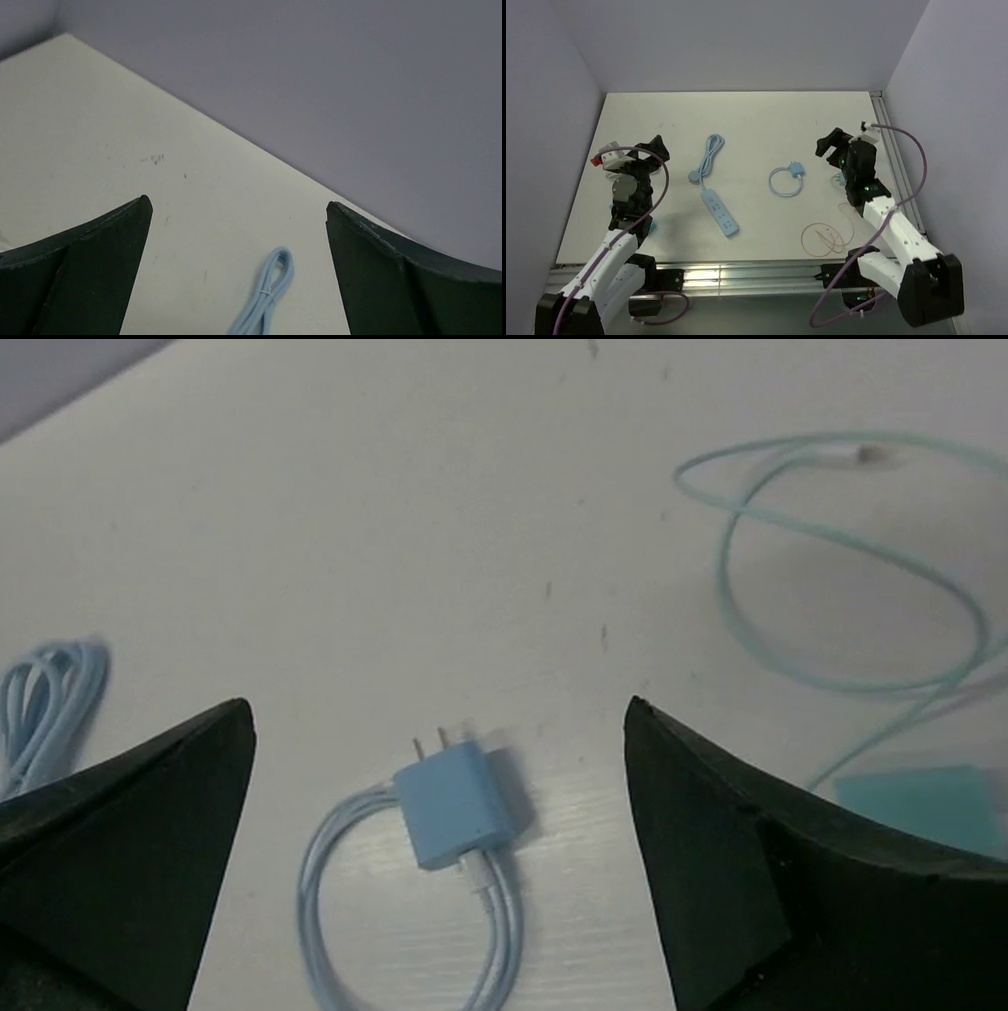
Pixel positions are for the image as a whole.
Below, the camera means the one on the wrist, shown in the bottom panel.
How far is the fingertip position from the plug at (457, 805), in cm?
Roughly 16.5cm.
